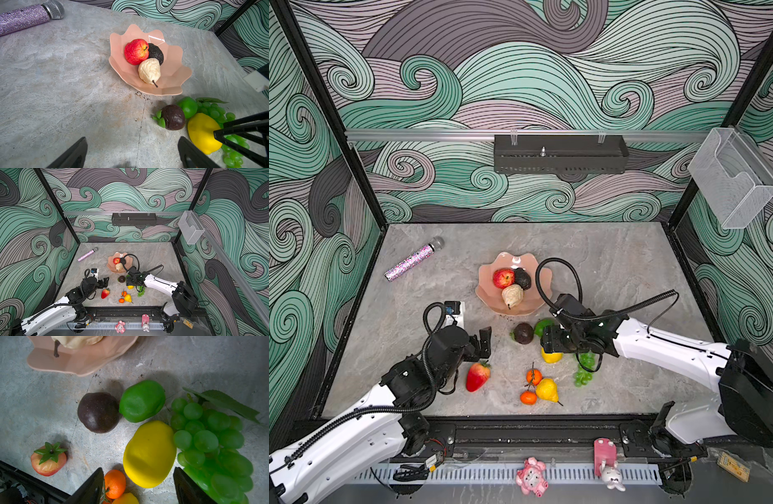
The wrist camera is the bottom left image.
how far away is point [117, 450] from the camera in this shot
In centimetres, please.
18.1 centimetres

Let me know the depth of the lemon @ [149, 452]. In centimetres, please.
10.3 centimetres

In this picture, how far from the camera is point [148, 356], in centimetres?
14.8 centimetres

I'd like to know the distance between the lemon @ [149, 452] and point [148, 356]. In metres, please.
0.134 metres

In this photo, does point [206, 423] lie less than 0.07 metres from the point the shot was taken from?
Nope

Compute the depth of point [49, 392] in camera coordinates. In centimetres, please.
21.9 centimetres

